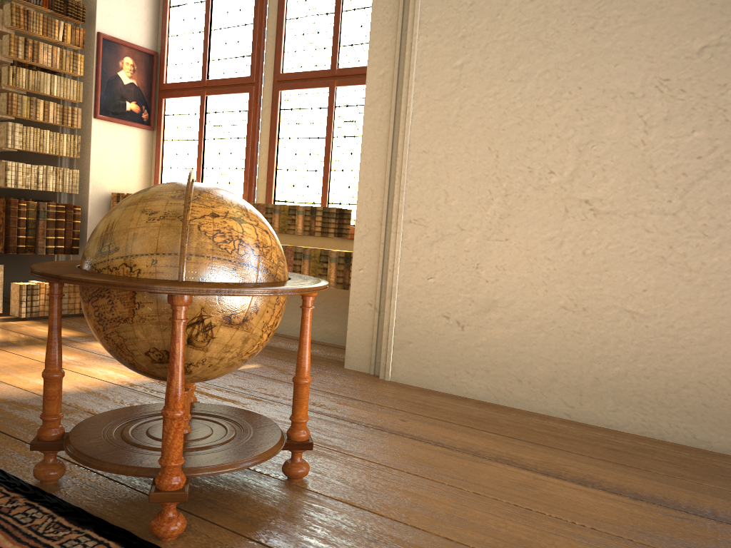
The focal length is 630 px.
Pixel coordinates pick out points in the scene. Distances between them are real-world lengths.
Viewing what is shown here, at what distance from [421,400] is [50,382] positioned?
2.71 meters

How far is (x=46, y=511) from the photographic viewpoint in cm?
251

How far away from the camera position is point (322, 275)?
20.0ft

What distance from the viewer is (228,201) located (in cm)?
269

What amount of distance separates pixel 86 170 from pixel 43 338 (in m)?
2.53

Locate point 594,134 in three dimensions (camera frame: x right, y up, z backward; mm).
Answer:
(1588, 1056, -4393)

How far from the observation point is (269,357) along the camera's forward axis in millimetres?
5865

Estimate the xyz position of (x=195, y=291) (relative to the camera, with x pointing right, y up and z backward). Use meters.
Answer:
(-0.62, -0.02, -2.29)

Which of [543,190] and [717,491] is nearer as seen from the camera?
[717,491]

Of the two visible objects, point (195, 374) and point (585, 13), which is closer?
point (195, 374)

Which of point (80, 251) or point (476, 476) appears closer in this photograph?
point (476, 476)

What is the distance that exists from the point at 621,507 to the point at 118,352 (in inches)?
95.5

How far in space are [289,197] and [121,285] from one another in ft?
16.2

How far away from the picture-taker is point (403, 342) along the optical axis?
5.25 meters

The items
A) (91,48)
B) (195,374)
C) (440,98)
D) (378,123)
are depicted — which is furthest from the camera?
(91,48)

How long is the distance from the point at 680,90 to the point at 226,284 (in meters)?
3.32

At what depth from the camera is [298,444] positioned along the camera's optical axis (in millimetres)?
3008

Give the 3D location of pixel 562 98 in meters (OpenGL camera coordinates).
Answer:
(1.40, 1.34, -4.50)

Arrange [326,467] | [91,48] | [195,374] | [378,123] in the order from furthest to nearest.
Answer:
[91,48] → [378,123] → [326,467] → [195,374]

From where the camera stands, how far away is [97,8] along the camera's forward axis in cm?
742

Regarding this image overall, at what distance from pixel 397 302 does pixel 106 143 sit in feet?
15.1

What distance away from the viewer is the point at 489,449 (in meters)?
3.75

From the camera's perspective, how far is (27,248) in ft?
22.8
